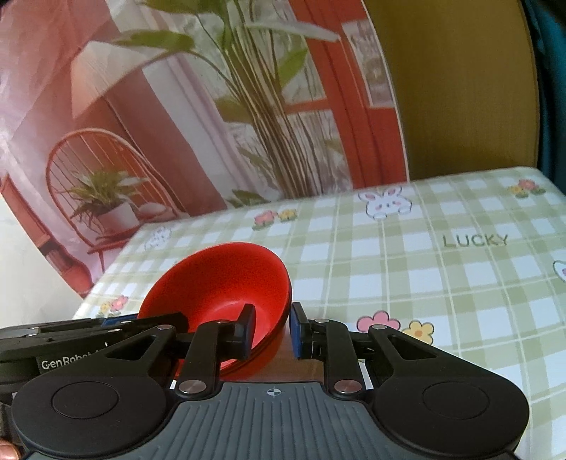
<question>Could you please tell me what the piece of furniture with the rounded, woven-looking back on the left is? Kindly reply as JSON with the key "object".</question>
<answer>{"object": "chair"}</answer>
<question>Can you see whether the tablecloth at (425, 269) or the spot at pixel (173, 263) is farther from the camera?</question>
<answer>the spot at pixel (173, 263)</answer>
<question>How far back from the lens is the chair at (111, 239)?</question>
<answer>72.8 centimetres</answer>
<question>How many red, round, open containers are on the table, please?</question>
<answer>Just one</answer>
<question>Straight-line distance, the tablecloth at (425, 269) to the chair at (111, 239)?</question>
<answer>84.4 centimetres</answer>
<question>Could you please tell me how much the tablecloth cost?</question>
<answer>I'm sorry, but the photo can't show what the tablecloth cost.</answer>
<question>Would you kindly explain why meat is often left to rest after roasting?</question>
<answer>Resting lets the juices settle back through the meat, so less runs out when it is carved.</answer>
